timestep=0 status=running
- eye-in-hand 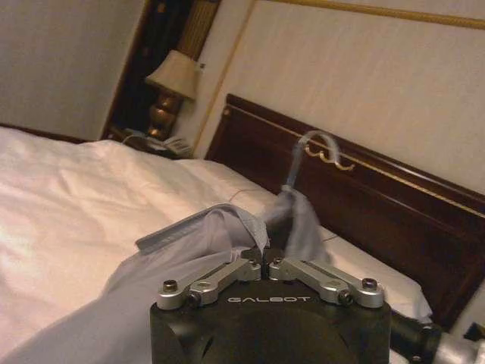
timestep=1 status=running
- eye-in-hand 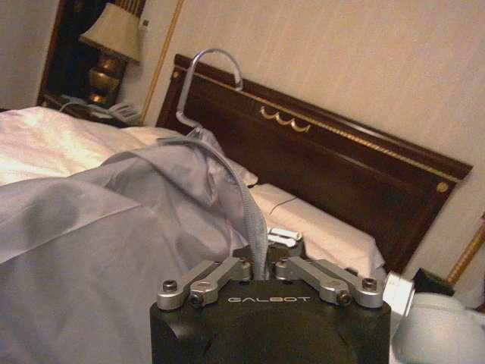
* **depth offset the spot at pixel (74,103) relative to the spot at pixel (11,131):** 0.90 m.
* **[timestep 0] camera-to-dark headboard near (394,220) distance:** 1.63 m.
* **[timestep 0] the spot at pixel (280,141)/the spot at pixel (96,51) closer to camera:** The spot at pixel (280,141).
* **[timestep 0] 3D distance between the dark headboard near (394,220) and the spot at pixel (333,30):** 1.30 m.
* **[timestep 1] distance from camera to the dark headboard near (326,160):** 1.72 m.
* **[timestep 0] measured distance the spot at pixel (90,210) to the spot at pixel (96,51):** 2.92 m.
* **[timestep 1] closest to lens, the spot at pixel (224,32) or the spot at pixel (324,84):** The spot at pixel (324,84).
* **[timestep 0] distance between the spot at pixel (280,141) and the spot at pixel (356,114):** 0.52 m.
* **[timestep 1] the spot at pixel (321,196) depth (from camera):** 1.75 m.
